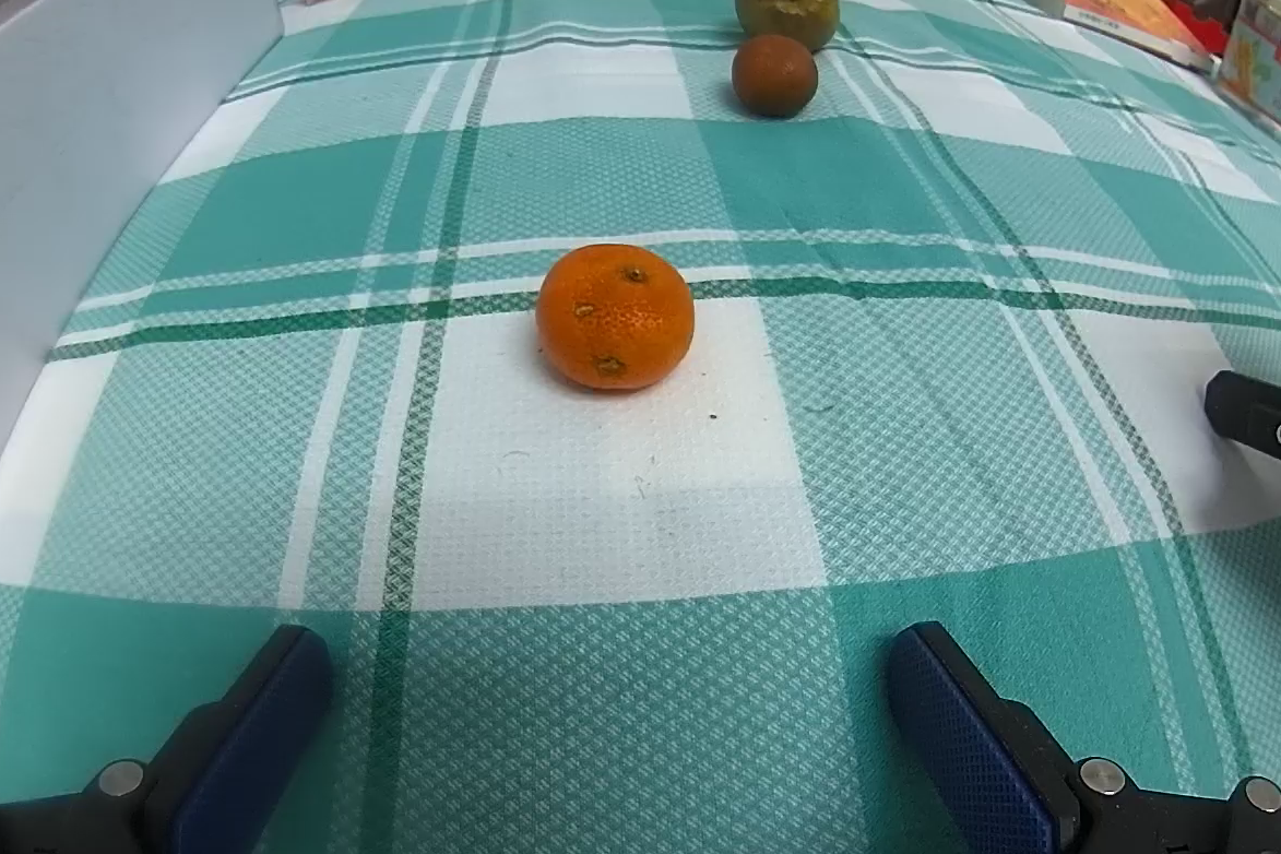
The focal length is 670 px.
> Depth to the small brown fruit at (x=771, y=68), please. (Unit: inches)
Approx. 8.0 in
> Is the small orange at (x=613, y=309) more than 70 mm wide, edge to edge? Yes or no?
No
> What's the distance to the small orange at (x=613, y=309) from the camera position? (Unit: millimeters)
Approx. 130 mm
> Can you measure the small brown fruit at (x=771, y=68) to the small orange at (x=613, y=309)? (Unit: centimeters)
Approx. 14.1 cm
